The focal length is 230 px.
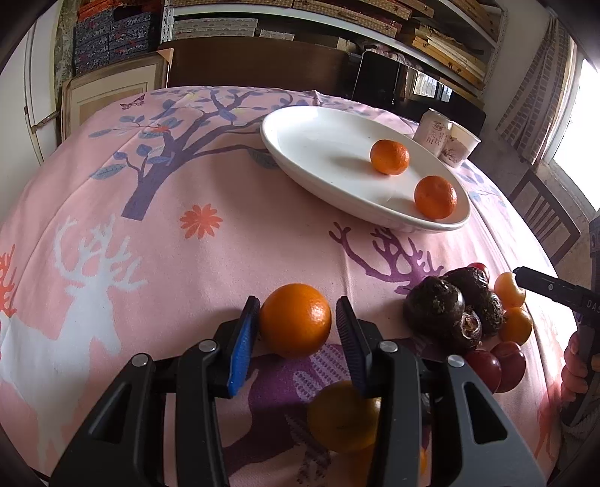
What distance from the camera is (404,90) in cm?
195.7

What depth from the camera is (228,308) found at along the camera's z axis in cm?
12.3

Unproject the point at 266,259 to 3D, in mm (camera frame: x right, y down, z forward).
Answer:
(-20, 8, 150)

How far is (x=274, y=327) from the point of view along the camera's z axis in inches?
3.91

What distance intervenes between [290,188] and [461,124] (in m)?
1.508

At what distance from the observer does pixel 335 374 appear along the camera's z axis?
0.112 metres

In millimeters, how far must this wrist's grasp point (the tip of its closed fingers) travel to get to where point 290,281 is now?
18

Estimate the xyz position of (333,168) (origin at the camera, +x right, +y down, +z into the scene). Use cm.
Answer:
(3.9, -8.4, 23.4)

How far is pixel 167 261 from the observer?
133 mm

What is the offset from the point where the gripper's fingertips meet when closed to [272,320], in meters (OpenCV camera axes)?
(-0.011, -0.001, -0.030)

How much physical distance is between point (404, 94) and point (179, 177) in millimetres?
2784

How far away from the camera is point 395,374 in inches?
2.40

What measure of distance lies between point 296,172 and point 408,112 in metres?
2.414

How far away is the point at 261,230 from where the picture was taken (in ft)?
0.540

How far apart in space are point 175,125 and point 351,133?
0.257 metres

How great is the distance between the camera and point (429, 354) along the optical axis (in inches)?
4.96

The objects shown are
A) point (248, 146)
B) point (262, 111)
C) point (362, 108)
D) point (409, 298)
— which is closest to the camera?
point (409, 298)

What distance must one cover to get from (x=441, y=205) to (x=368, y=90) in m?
1.003

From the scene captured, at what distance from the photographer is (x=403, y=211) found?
0.685ft

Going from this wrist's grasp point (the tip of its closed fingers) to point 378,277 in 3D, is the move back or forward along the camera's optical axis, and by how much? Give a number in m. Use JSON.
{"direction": "forward", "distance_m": 0.029}

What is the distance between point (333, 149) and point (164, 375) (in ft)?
0.912

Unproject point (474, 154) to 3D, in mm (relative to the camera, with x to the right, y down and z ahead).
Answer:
(1247, -647, 1165)

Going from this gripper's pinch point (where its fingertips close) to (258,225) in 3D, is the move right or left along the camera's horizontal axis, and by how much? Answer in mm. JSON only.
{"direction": "left", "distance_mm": 28}

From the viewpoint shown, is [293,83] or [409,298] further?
[293,83]

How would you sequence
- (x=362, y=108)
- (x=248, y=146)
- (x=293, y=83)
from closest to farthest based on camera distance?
(x=248, y=146)
(x=362, y=108)
(x=293, y=83)

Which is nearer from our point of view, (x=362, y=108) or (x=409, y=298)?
(x=409, y=298)

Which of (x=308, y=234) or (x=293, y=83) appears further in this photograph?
(x=293, y=83)
